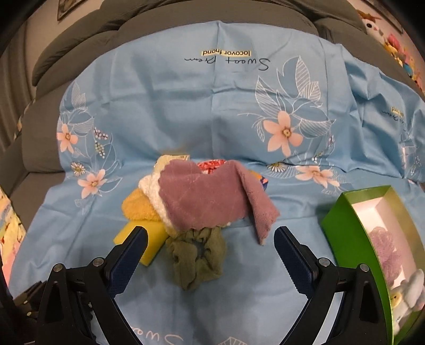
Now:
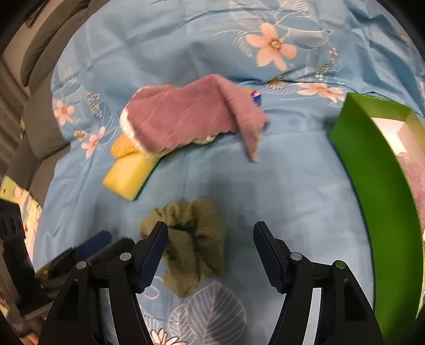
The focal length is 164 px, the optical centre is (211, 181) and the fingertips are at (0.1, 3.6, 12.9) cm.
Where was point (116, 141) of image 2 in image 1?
[132, 203]
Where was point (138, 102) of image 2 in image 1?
[171, 180]
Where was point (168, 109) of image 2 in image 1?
[199, 194]
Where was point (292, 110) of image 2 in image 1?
[293, 198]
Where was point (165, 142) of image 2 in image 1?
[193, 224]
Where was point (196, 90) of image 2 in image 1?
[221, 177]
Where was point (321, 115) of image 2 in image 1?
[315, 203]
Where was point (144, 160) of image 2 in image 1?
[163, 231]
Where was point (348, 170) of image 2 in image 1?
[333, 248]
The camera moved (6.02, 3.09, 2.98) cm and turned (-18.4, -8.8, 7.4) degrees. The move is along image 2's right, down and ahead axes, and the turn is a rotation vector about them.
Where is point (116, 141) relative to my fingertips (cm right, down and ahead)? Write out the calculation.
Match in image 1: (132, 203)
Lens distortion: too large to triangulate
Depth ≈ 22.7 cm
Right of the camera ≈ -15.2 cm
Down from the camera ≈ -6.4 cm
Offset = (right, down, depth) − fingertips = (-15.2, -6.4, 22.7) − (0.1, 3.6, 12.9) = (-15.3, -10.0, 9.8) cm
Would the fingertips close on that exact spot? no
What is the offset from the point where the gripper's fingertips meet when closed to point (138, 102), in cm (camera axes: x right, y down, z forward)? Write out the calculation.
Match in image 1: (171, 180)
Lens distortion: too large to triangulate
Depth ≈ 15.8 cm
Right of the camera ≈ -8.3 cm
Down from the camera ≈ -9.0 cm
Offset = (right, down, depth) − fingertips = (-8.3, -9.0, 15.8) − (0.1, 3.6, 12.9) = (-8.4, -12.6, 2.9) cm
Would the fingertips close on that exact spot? no
